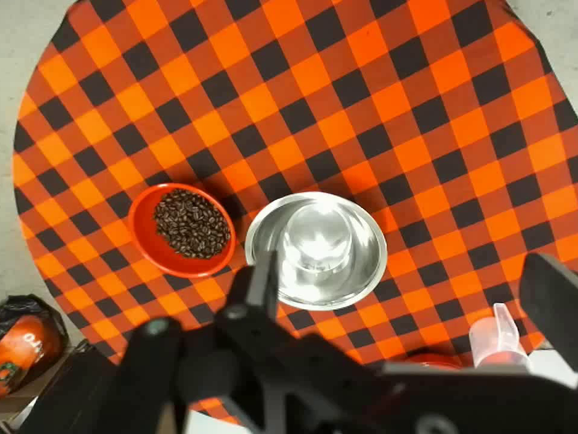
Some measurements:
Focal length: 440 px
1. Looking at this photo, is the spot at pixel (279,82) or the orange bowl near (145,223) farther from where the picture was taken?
the orange bowl near (145,223)
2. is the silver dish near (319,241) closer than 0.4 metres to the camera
no
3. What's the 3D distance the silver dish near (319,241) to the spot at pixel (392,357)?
about 0.281 metres
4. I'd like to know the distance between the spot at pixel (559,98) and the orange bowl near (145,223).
about 0.600 metres
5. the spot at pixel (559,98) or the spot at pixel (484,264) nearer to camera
the spot at pixel (559,98)
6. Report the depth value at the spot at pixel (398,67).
about 0.550 metres
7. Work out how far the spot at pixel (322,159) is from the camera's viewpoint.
about 0.628 metres
